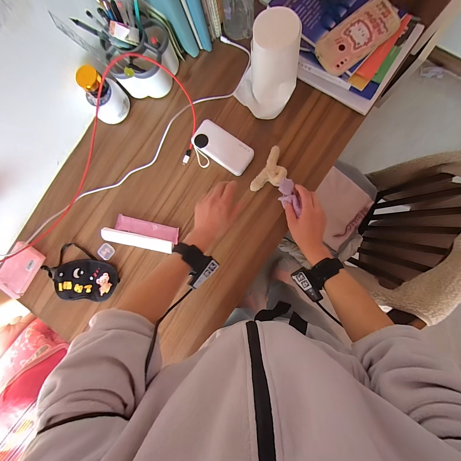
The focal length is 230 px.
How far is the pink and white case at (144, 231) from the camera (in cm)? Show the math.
Edge pixels: (103, 227), (177, 242)
Physical size ~ 18.8 cm
Size in pixels = sqrt((177 - 103)**2 + (242 - 227)**2) = 76 px
Distance = focal length * physical size / size in pixels = 230 * 18.8 / 76 = 56.9 cm
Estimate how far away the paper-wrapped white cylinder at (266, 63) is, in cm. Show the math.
Edge pixels: (287, 7), (257, 118)
Physical size ~ 23.8 cm
Size in pixels = sqrt((287 - 257)**2 + (118 - 7)**2) = 115 px
Distance = focal length * physical size / size in pixels = 230 * 23.8 / 115 = 47.6 cm
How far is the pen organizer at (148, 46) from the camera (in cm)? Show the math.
Edge pixels: (144, 21), (144, 98)
Physical size ~ 17.5 cm
Size in pixels = 98 - 21 = 77 px
Distance = focal length * physical size / size in pixels = 230 * 17.5 / 77 = 52.3 cm
